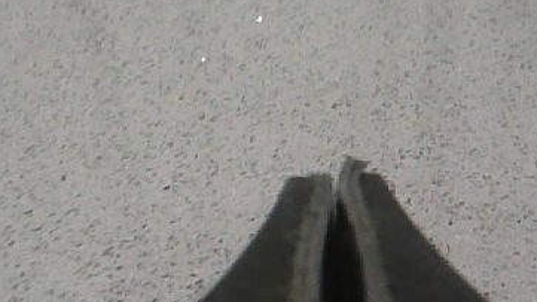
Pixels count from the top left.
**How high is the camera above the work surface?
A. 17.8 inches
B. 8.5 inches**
B

